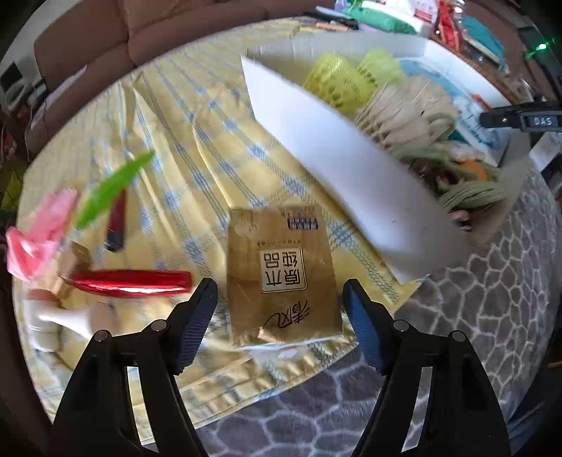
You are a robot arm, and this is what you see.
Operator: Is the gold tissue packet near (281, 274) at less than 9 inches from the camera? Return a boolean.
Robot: true
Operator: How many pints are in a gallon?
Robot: There are eight pints in a gallon.
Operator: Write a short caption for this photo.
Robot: A robot gripper reaches toward a small packet on a checked cloth beside a box of assorted items.
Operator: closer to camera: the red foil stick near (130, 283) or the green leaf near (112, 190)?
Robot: red foil stick
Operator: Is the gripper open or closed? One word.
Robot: Open
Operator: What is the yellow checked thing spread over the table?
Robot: It looks like a cloth with blue checked lines.
